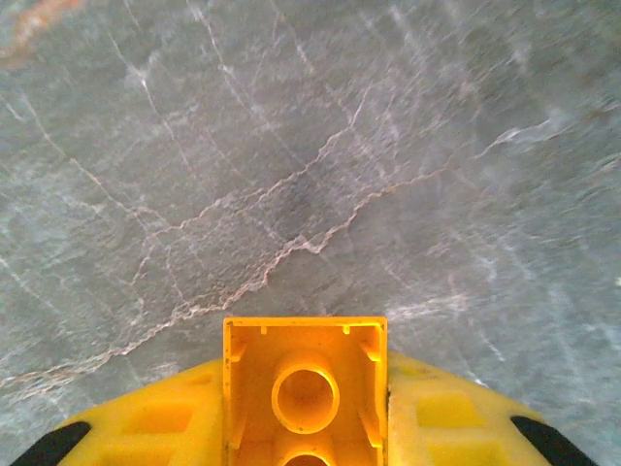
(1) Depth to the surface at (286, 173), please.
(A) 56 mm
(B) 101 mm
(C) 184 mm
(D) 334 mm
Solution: (B) 101 mm
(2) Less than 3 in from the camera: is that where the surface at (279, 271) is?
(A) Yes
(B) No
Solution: (B) No
